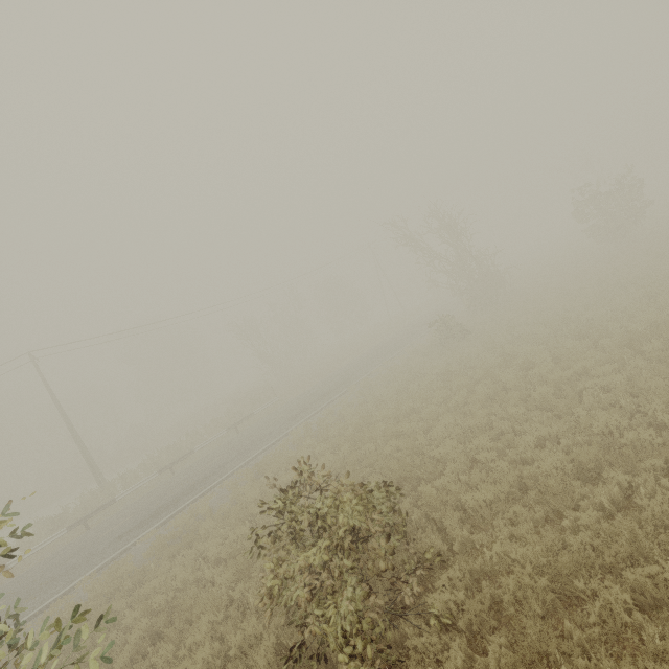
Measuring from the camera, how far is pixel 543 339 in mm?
13883

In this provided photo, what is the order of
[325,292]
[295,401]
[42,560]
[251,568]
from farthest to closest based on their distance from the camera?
[325,292] > [295,401] > [42,560] > [251,568]

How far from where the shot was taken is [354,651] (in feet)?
14.7

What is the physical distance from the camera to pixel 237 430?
2553cm

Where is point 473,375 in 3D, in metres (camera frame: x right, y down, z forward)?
(6.11, 1.82, 14.77)

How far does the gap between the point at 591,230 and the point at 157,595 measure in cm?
3277

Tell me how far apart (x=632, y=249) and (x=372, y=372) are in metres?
19.4

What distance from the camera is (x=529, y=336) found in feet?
49.6

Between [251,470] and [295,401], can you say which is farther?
[295,401]

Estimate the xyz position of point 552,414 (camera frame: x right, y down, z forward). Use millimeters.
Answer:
(6002, 2202, 9211)

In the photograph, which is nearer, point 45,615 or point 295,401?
point 45,615

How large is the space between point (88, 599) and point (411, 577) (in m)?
11.6

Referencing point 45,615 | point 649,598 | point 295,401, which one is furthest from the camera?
point 295,401

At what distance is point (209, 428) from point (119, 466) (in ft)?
59.5

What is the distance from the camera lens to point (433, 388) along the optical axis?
15.1m

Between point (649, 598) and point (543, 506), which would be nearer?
point (649, 598)

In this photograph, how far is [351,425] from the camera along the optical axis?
578 inches

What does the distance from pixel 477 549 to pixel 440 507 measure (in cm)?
116

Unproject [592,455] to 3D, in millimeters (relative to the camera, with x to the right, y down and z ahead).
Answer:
(5197, 2435, 6746)

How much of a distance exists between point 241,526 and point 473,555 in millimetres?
7084

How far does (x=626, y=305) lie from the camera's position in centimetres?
1352
